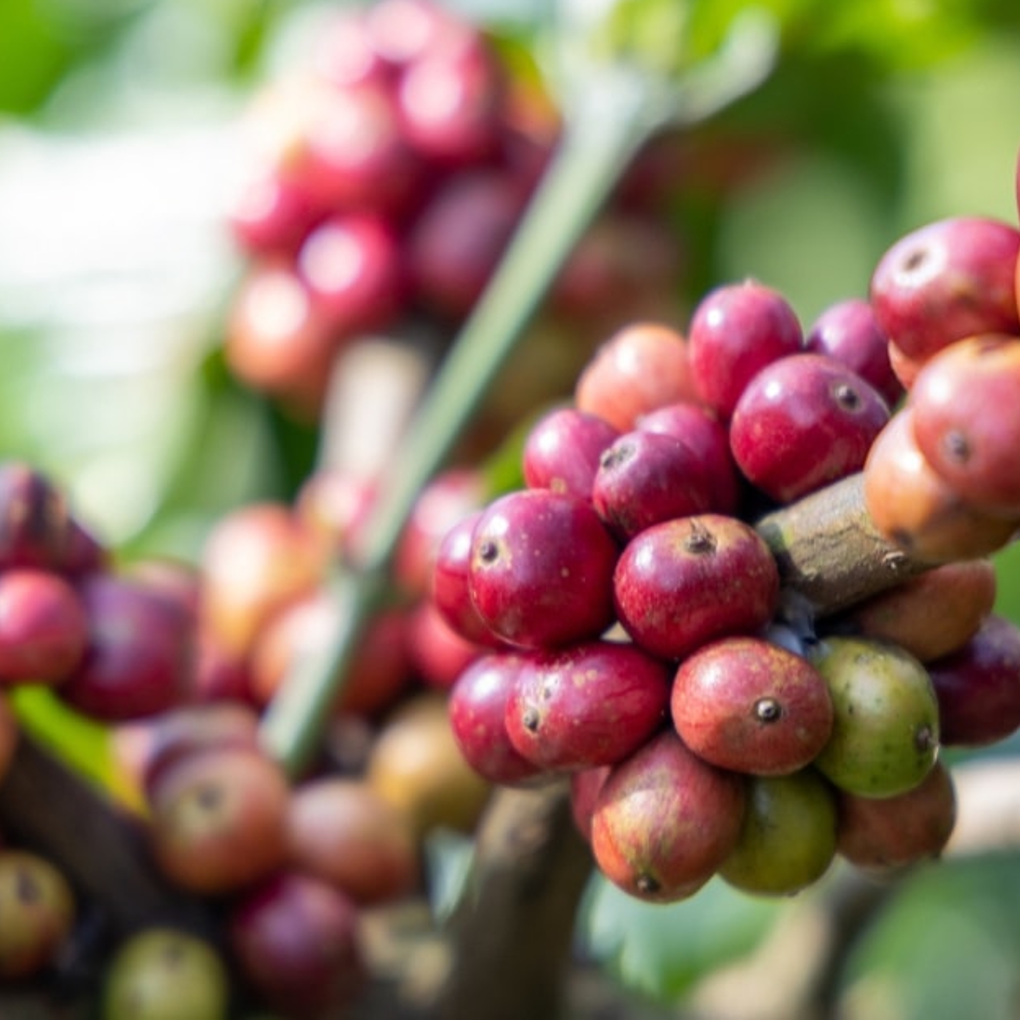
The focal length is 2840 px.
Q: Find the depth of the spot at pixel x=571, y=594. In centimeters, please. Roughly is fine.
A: approximately 24 centimeters
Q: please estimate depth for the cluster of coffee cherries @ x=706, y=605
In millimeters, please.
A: approximately 241 millimeters
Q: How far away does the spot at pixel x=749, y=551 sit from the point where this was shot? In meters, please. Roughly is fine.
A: approximately 0.24 meters
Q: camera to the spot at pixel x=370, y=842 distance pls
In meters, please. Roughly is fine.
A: approximately 0.34 meters
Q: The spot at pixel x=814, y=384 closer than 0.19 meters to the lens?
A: no
